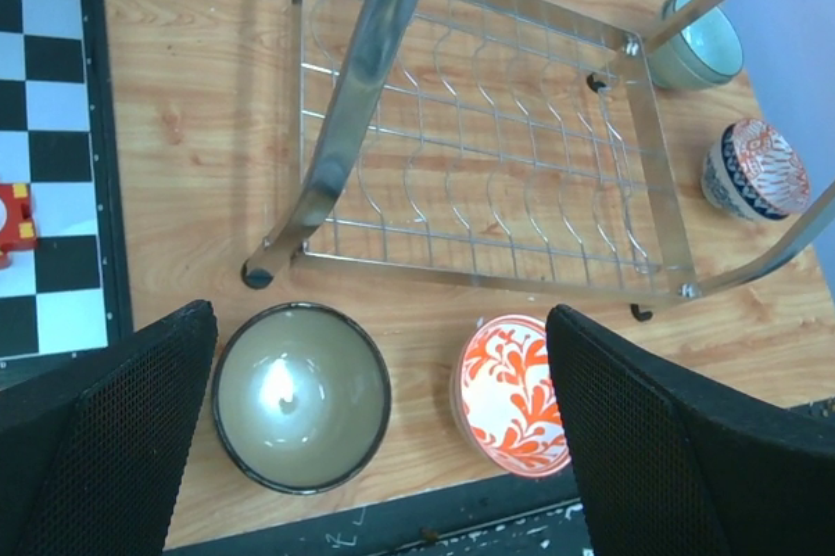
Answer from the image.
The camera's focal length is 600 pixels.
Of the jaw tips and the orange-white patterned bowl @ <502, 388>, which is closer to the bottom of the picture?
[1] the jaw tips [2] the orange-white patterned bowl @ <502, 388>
[2] the orange-white patterned bowl @ <502, 388>
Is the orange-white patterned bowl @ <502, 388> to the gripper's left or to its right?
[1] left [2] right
[2] right
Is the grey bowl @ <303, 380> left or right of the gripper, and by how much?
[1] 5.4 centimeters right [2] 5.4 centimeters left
[2] 5.4 centimeters left
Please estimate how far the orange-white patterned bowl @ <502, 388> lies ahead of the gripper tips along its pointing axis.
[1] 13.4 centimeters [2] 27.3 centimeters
[1] 13.4 centimeters
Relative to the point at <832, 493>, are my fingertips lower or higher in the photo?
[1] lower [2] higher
[2] higher
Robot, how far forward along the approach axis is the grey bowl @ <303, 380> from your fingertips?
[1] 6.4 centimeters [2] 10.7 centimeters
[2] 10.7 centimeters
